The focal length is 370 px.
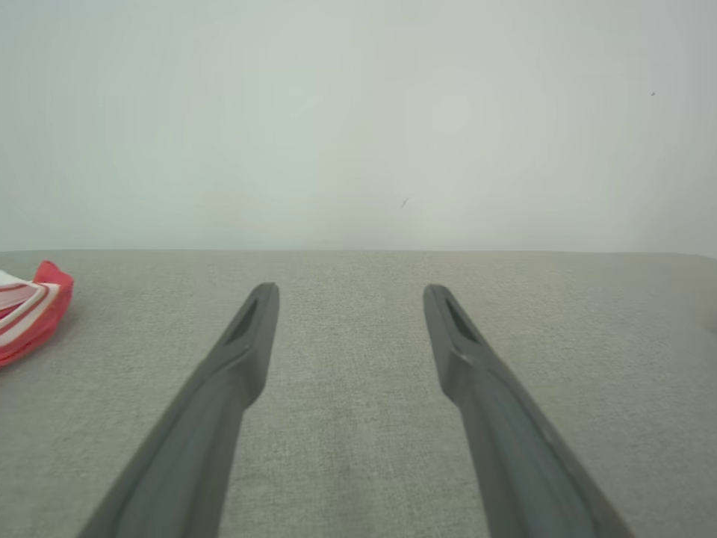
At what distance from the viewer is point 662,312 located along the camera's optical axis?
34.4 centimetres

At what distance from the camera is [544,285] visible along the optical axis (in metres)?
0.365

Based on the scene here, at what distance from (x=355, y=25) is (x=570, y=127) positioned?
367 mm

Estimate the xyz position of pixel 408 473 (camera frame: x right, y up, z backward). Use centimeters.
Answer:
(2.4, -9.9, -17.1)

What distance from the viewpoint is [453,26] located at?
0.481 metres

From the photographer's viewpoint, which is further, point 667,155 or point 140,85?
point 667,155

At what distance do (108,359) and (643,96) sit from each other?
785 millimetres

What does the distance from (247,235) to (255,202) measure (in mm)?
53

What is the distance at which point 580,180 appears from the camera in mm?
630

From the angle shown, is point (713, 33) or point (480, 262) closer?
point (480, 262)

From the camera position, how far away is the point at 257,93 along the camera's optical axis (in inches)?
18.22

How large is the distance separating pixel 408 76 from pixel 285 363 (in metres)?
0.435

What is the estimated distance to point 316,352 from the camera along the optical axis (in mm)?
235

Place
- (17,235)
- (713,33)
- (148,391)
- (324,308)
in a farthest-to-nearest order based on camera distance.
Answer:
1. (713,33)
2. (17,235)
3. (324,308)
4. (148,391)

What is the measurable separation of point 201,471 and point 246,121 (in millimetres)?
492

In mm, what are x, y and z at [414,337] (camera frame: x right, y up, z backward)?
(41, -50, -263)

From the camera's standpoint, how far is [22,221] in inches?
18.09

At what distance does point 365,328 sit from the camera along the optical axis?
0.263 metres

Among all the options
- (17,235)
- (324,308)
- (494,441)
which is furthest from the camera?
(17,235)

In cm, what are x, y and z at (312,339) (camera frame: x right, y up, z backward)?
(-3.1, -4.9, -24.5)

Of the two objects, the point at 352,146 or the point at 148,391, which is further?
the point at 352,146

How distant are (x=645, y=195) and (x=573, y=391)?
623 mm

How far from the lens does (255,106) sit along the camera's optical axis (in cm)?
46.9
